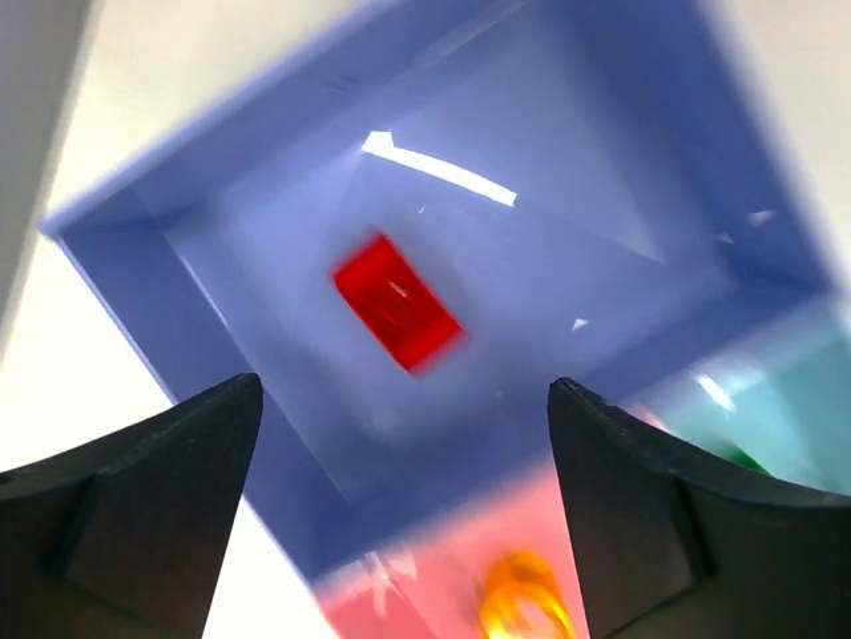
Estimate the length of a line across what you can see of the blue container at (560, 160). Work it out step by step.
Real size ≈ 22.4 cm
Edge pixels: (173, 399), (726, 72)
Size in the image = sqrt((726 - 173)^2 + (399 - 72)^2) = 642 px
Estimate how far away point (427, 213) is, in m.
0.237
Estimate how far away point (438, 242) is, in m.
0.239
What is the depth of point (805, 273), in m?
0.184
